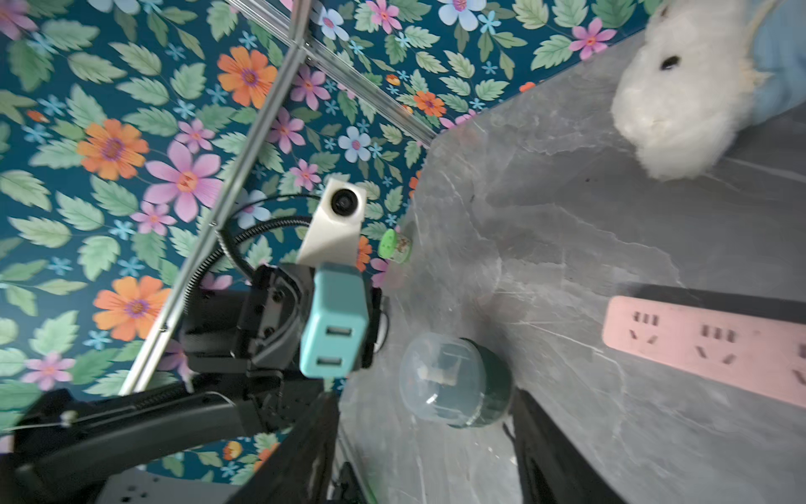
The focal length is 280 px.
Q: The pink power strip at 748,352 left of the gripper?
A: No
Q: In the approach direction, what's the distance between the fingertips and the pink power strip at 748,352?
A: 0.070 m
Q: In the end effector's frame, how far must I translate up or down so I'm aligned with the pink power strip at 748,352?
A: Down by 0.049 m
